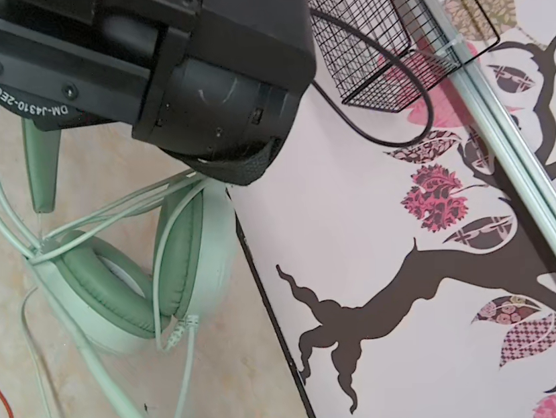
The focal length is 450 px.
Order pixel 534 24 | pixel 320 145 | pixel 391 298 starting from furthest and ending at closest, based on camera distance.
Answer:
pixel 320 145 → pixel 391 298 → pixel 534 24

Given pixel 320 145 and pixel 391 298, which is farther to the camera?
pixel 320 145

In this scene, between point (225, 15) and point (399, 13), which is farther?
point (399, 13)

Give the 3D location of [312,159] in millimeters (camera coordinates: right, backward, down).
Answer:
(47, -787, -76)

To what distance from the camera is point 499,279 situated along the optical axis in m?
0.650

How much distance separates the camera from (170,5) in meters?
0.147

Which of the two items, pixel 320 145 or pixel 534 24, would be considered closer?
pixel 534 24

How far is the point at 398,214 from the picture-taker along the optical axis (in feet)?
2.350

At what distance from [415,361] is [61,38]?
682mm

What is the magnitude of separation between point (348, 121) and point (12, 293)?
1.768 feet

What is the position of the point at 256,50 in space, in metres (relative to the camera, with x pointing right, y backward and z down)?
(-0.010, -0.168, -0.053)

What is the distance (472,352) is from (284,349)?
0.277m

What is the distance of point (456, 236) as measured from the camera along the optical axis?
2.218ft

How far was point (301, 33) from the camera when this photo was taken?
17.4 cm

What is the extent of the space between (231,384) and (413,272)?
30.5 centimetres

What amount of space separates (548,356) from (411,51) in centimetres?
39.2

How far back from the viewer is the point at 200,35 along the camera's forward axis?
0.161 metres

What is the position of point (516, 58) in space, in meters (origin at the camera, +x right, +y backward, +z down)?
(0.270, -0.622, -0.164)

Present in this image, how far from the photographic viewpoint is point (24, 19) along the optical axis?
0.454 feet

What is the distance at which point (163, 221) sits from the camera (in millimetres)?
320

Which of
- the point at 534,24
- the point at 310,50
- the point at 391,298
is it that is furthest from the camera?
the point at 391,298

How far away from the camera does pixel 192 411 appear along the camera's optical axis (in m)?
0.587

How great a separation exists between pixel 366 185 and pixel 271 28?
58.8 centimetres
